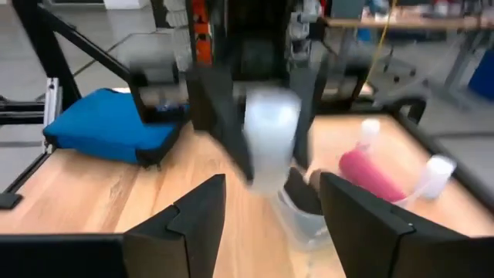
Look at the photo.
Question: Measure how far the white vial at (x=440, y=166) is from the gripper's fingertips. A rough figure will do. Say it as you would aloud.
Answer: Three hundred sixty-five millimetres.

